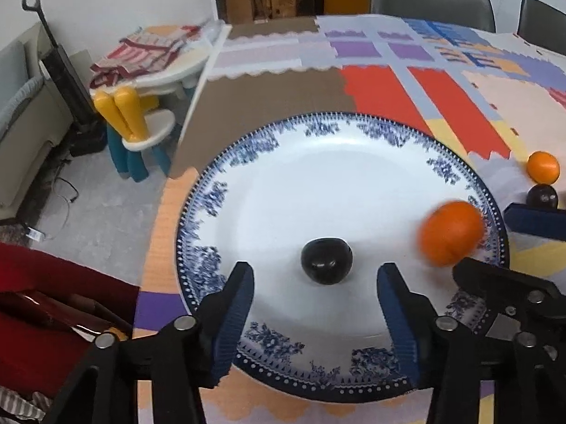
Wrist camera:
(1) To put the dark plum on the opposite side of the blurred orange near (450, 232) in the camera's view, should it be moved left or right?
Solution: right
(2) If you widened the canvas to add room next to the dark plum on the side away from the blurred orange near (450, 232), which edge would you extend, left or right?
Solution: left
